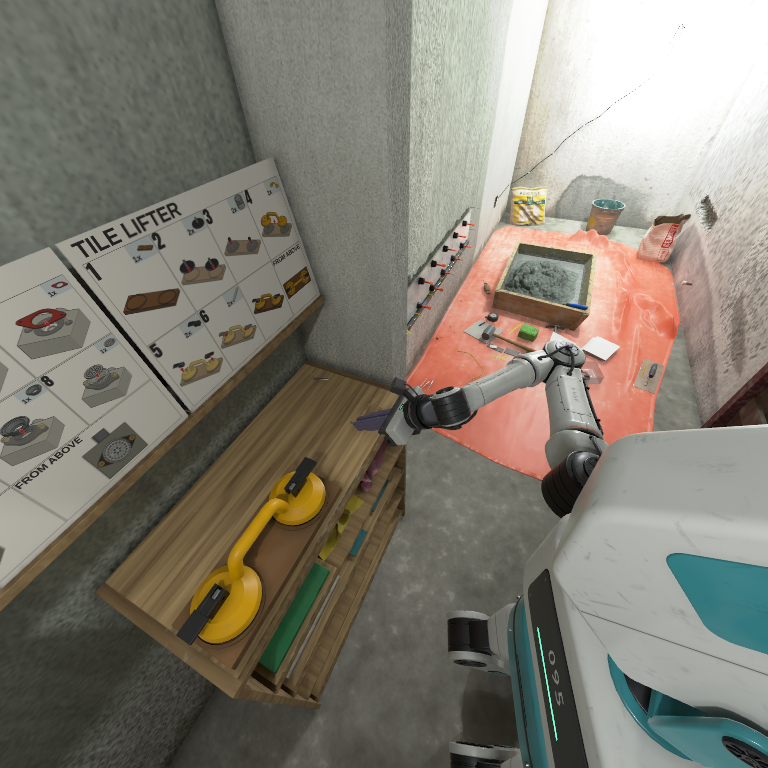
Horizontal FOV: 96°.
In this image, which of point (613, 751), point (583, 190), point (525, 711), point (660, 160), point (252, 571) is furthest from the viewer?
point (583, 190)

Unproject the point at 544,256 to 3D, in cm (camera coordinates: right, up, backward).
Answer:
(143.4, 113.9, -309.7)

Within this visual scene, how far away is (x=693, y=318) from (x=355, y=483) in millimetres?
2714

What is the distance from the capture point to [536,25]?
2.717 metres

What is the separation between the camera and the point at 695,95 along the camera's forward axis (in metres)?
2.849

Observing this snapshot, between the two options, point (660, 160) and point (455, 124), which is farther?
point (660, 160)

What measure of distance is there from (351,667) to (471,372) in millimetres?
1600

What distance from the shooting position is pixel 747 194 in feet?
7.008

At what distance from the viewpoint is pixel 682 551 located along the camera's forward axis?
0.571 ft

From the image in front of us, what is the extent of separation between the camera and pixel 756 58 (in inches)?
102.52

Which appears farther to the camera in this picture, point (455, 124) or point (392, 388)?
point (455, 124)

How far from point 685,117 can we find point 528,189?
4.176 ft

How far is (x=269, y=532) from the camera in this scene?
69.3 cm

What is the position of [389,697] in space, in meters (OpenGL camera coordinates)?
(0.018, -1.041, -1.150)

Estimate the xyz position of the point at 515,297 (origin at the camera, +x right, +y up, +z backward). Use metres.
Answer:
(0.965, 0.635, -2.543)

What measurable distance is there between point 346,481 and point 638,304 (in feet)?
9.393

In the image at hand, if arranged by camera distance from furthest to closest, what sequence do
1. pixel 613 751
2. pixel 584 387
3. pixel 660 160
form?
pixel 660 160 → pixel 584 387 → pixel 613 751

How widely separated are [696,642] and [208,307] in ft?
2.310

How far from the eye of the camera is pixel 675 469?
0.187 m

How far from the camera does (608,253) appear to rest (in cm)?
320.9

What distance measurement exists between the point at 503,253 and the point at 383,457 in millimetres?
2886

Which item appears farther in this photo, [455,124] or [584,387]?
[455,124]

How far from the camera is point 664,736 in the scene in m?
0.277
